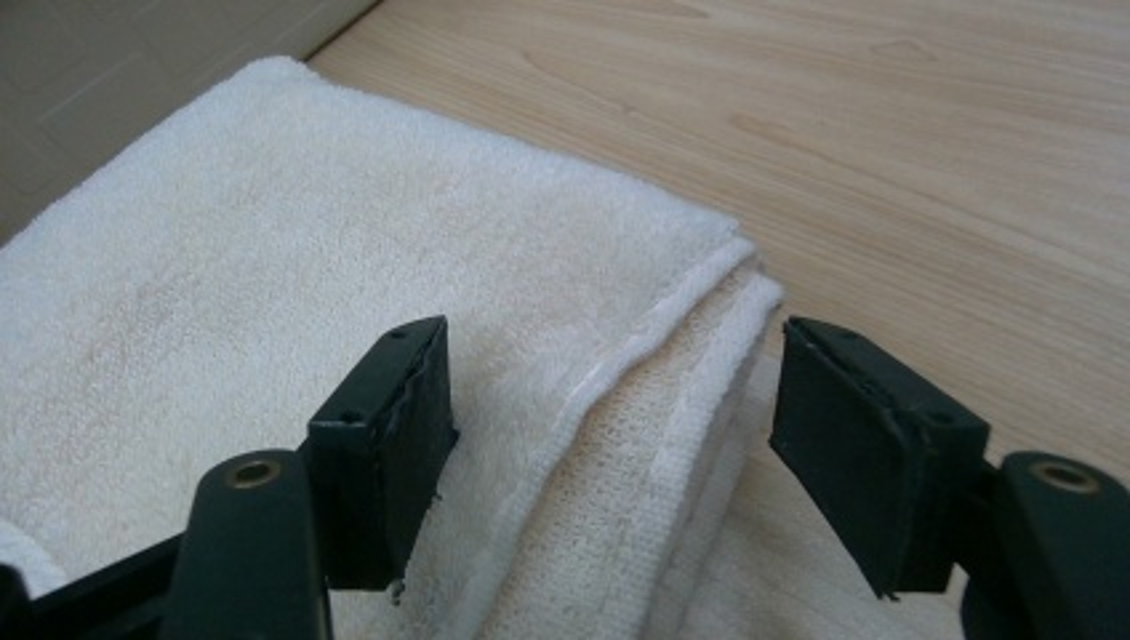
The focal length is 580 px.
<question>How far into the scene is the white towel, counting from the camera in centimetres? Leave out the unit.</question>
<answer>11.3</answer>
